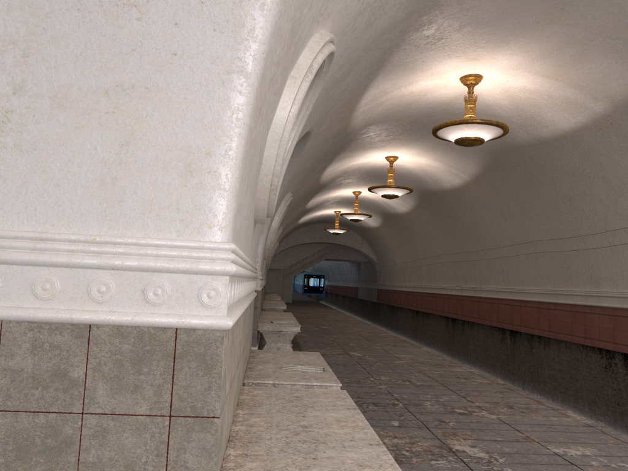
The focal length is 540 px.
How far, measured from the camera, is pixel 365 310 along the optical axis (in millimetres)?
30758

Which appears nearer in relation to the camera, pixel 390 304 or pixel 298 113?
pixel 298 113

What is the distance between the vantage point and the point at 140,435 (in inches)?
62.4

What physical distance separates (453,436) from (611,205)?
5.72 meters

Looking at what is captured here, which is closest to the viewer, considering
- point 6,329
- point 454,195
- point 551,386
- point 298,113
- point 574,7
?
point 6,329

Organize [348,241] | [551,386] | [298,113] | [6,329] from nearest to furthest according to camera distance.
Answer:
[6,329], [298,113], [551,386], [348,241]

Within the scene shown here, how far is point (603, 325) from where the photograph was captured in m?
8.84

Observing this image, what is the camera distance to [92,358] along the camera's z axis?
1592mm

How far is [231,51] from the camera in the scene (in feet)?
5.44

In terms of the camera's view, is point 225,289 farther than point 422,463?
No

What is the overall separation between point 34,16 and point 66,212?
587 millimetres

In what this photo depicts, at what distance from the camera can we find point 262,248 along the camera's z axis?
766cm

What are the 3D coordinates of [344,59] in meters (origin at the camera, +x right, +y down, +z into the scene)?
(0.26, -1.49, 4.59)

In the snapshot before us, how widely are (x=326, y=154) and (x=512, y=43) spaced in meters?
3.94

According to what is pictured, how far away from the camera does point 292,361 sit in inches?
166

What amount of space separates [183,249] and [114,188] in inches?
11.0

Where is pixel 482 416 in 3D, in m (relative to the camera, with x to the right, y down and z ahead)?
(1.51, 1.63, 4.89)

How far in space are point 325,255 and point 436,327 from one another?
38.3 ft

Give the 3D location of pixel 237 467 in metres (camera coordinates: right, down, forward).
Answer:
(-0.25, 0.76, 1.80)

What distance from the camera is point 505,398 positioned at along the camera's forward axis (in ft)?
19.0

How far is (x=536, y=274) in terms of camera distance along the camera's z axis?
36.4 ft

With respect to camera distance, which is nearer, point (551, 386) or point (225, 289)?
point (225, 289)

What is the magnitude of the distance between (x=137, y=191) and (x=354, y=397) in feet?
14.1
